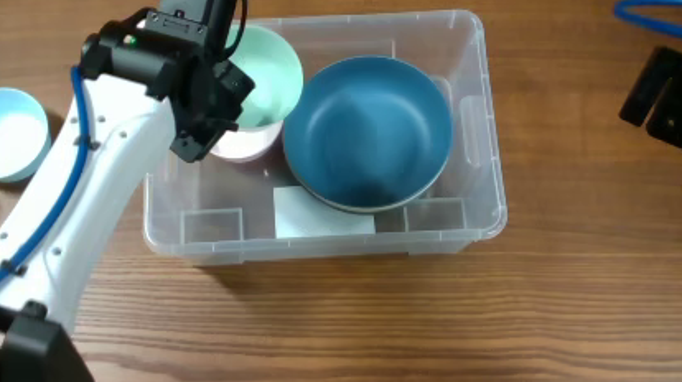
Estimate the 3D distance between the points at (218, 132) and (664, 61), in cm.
39.6
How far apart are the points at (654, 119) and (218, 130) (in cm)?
38.5
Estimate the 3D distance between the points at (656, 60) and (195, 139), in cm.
40.9
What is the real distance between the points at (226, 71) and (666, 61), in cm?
38.4
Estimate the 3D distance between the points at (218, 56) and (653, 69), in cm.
38.3
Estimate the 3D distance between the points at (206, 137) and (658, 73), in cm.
39.9
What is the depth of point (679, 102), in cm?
59.9
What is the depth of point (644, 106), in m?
0.630
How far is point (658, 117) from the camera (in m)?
0.606
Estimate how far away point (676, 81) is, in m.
0.594
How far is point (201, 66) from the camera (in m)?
0.553
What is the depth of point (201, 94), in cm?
57.1
